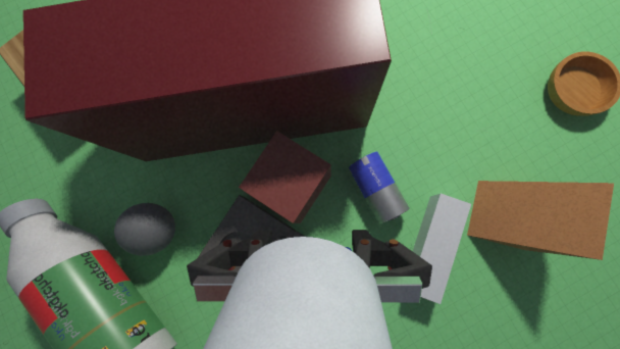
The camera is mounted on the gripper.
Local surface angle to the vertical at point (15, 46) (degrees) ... 90
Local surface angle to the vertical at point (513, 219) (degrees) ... 35
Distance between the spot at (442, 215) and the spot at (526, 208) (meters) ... 0.055
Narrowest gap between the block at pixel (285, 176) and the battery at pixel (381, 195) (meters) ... 0.014
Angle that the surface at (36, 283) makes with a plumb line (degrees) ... 85
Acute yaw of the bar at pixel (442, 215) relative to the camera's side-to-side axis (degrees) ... 70
